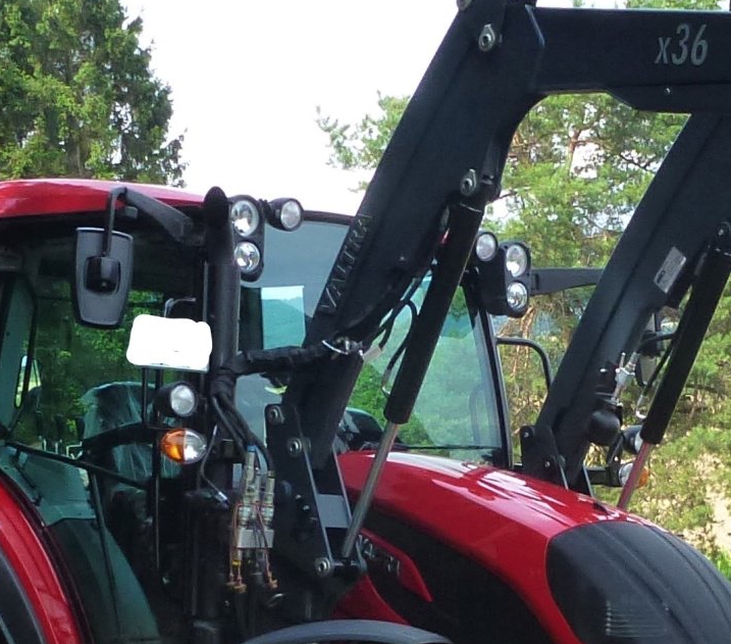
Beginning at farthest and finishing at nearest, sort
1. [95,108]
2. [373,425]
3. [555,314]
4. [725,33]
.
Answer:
1. [95,108]
2. [555,314]
3. [373,425]
4. [725,33]

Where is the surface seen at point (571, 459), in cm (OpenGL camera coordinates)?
(66, -44, -548)

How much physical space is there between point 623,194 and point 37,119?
436 inches

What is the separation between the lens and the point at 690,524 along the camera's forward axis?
82.2ft

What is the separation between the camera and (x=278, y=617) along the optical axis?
4736 mm

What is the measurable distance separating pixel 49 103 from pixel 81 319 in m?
26.8

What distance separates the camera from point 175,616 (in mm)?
5032

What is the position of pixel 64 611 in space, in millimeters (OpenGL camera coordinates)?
(-898, -866, -5167)

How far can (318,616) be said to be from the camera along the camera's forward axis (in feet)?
15.2

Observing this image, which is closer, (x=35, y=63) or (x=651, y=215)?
(x=651, y=215)

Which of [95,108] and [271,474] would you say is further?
[95,108]

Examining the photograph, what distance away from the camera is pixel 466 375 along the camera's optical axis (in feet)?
18.2

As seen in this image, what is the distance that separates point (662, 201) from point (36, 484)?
7.08 feet

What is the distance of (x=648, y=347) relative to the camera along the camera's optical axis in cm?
548

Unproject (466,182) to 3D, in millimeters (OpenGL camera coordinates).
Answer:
(265, 363, -4541)

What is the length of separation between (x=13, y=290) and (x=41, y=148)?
2488cm

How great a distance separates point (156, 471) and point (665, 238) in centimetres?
172

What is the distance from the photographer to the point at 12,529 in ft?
17.4

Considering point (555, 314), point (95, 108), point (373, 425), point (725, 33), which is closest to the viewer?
point (725, 33)

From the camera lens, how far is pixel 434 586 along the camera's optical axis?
15.4 ft

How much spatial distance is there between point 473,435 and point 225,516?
1.06m

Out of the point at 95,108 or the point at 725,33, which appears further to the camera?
the point at 95,108

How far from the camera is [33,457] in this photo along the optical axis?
5527 mm
